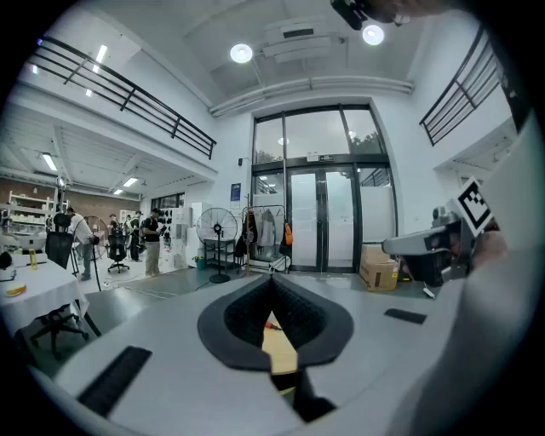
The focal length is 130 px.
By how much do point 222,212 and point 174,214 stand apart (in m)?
1.918

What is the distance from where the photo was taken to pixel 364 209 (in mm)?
2524

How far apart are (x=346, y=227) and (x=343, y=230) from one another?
81 mm

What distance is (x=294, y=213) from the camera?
3.006 m

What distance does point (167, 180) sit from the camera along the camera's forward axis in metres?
3.636

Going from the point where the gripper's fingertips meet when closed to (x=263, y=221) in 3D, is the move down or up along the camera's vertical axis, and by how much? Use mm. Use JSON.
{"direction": "down", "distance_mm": 116}

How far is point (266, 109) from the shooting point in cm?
328.8

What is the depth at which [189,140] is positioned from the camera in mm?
2757

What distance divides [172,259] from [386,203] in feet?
19.254

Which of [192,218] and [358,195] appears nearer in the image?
[358,195]

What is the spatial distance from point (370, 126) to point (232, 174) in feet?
13.280

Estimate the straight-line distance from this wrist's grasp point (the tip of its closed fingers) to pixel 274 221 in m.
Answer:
2.888

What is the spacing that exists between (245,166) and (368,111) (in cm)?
397.0

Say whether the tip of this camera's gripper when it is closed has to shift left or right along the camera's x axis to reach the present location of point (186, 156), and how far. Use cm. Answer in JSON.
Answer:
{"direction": "left", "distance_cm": 192.9}

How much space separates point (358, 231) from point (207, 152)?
14.819ft

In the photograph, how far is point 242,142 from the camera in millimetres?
3336

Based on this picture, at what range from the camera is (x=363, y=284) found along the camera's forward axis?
1871 mm

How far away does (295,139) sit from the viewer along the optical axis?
10.453ft

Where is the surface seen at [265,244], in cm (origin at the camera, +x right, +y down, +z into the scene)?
(-11.4, 65.1, 261.9)

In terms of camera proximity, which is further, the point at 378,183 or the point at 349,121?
the point at 349,121

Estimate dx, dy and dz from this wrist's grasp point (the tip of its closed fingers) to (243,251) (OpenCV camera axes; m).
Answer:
(-0.642, 0.823, 2.734)

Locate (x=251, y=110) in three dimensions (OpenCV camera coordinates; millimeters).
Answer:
(-599, -3258, 3377)

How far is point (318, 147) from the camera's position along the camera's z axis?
2959 millimetres

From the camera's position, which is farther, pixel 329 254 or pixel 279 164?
pixel 279 164

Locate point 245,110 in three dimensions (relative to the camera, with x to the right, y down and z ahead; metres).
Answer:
(-0.808, -3.349, 3.454)
